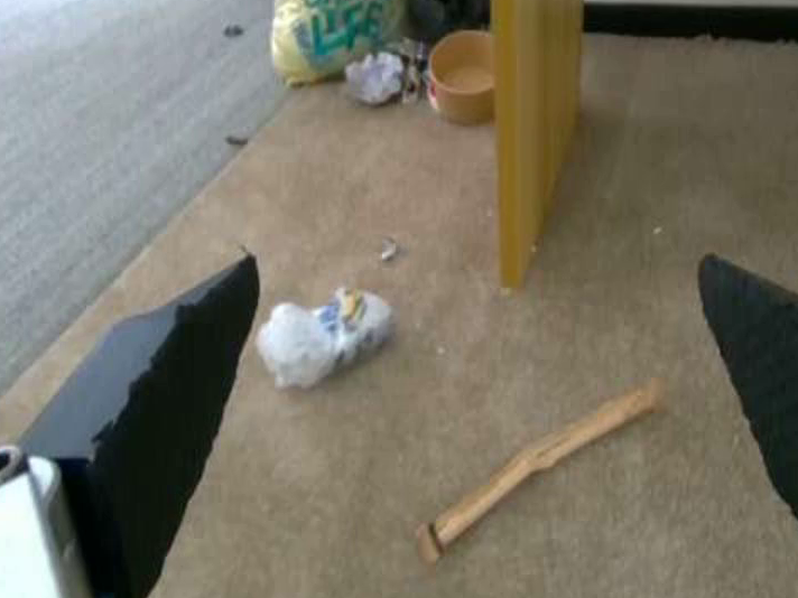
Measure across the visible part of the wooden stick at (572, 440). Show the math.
Physical span ≈ 27.0 cm
Opposite edges: (419, 546), (657, 382)
Apparent span = √((657 − 419)² + (546 − 382)²) = 289 px
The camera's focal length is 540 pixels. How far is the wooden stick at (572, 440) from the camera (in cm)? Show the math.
Distance from the camera = focal length × physical span ÷ apparent span = 540 × 27.0 ÷ 289 = 50.4 cm
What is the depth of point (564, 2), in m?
0.719
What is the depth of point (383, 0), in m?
1.063
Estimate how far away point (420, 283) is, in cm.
69.3
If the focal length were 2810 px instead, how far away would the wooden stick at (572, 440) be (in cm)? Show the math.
Distance from the camera = focal length × physical span ÷ apparent span = 2810 × 27.0 ÷ 289 = 262.5 cm
